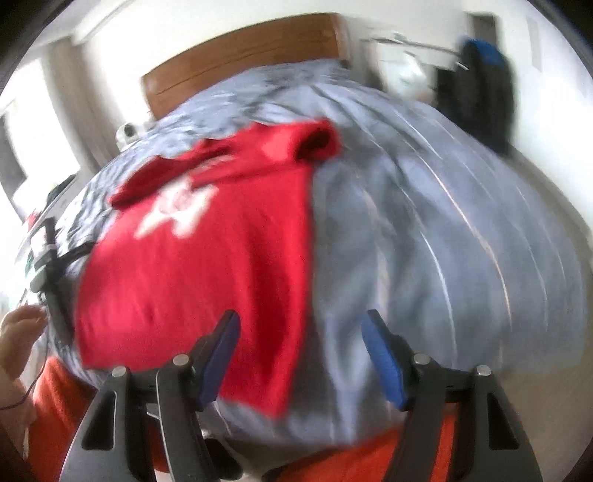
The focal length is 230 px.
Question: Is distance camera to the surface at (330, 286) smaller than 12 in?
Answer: yes

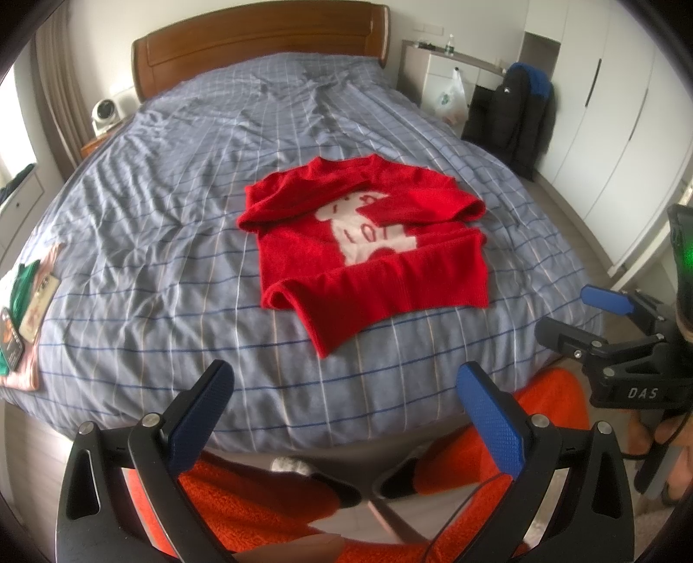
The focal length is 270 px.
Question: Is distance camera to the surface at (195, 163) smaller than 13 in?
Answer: no

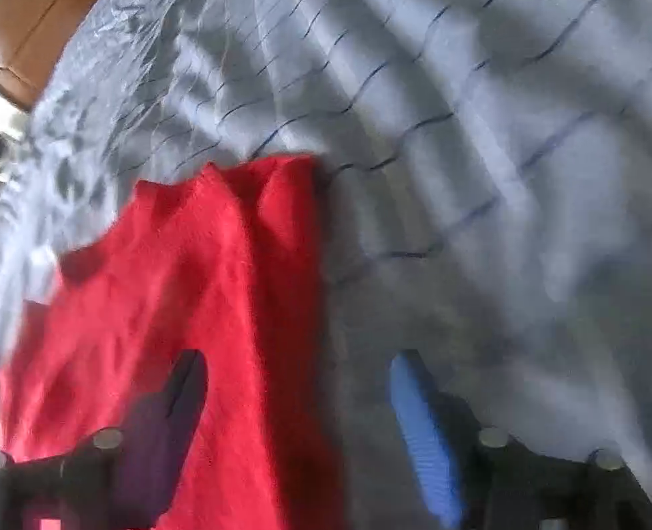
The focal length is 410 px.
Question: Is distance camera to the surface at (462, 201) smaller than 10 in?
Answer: yes

